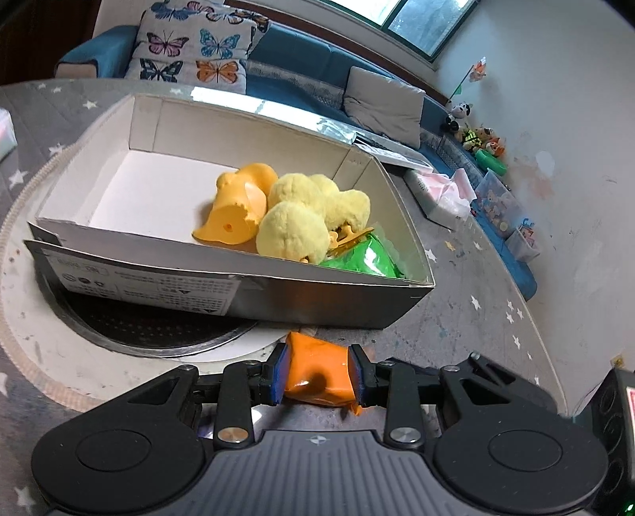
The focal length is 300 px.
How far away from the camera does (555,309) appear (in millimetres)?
1492

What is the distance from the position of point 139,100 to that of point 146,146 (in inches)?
2.14

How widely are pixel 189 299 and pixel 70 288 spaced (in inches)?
3.50

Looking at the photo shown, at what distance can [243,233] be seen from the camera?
0.214 metres

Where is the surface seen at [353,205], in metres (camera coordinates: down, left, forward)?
(-0.064, -0.029, 0.249)

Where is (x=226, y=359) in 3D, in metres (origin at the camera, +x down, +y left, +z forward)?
(0.054, 0.063, 0.186)

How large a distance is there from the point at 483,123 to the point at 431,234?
2.221 m

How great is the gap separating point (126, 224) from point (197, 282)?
116mm

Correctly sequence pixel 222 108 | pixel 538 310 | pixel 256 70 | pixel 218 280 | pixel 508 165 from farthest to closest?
pixel 508 165 → pixel 538 310 → pixel 256 70 → pixel 222 108 → pixel 218 280

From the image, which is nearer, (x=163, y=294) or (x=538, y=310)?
(x=163, y=294)

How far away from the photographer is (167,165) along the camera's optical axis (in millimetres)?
256

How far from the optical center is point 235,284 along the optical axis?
154 mm

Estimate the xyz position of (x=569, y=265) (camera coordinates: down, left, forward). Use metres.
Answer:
(-0.092, -1.626, 1.407)

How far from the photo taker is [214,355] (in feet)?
0.603

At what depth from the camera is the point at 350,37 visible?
1826 millimetres

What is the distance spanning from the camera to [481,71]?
5.631ft

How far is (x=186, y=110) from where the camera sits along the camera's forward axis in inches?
9.13

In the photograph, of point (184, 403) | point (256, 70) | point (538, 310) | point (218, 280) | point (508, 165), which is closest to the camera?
point (184, 403)

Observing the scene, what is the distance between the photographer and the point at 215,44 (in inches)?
39.55

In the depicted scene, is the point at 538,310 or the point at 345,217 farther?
the point at 538,310

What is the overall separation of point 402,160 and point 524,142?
6.404ft

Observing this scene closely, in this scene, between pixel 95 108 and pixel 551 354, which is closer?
pixel 95 108

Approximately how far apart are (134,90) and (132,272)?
1.281 feet
